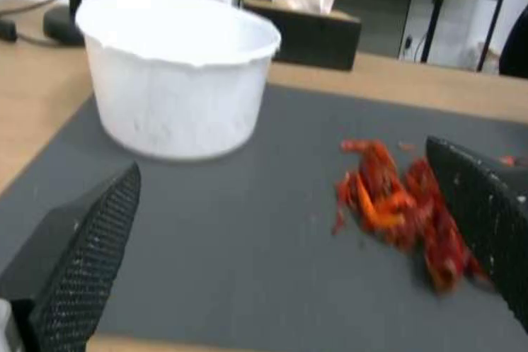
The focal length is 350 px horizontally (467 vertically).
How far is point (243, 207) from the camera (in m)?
0.313
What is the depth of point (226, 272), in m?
0.255
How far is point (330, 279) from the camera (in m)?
0.271
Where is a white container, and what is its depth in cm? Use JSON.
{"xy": [185, 101], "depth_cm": 31.1}
